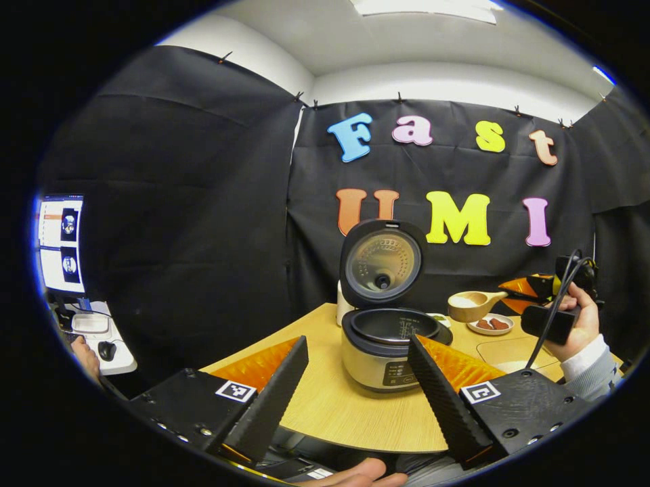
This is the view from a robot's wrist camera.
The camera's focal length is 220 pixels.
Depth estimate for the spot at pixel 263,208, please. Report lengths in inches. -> Roughly 40.8 inches.
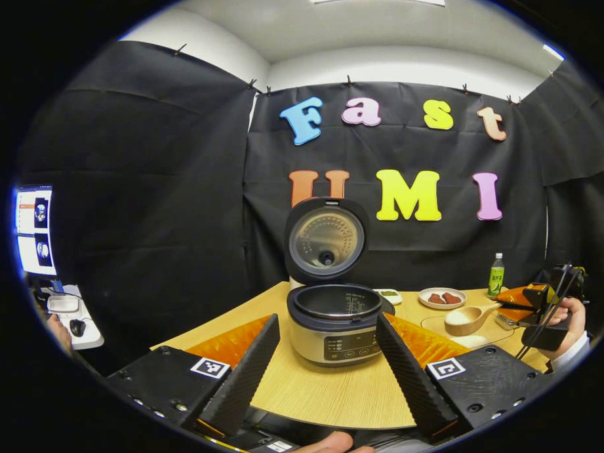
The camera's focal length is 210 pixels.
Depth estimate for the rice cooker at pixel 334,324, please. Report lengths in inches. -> Roughly 13.4 inches.
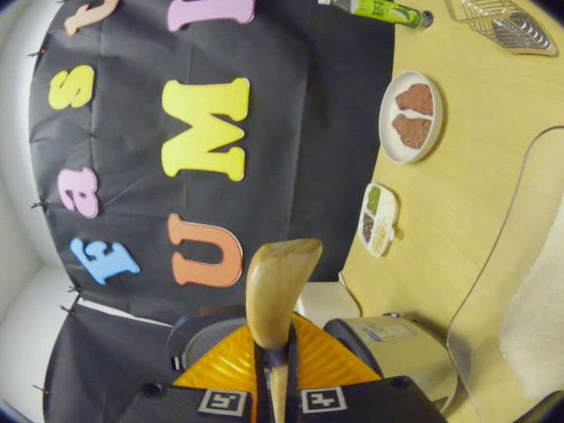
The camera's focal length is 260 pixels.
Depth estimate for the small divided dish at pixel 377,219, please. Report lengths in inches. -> Roughly 23.0 inches.
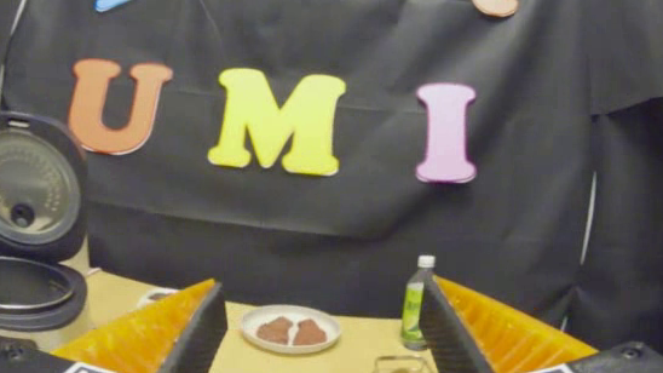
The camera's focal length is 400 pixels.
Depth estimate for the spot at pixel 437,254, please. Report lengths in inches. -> Roughly 40.6 inches.
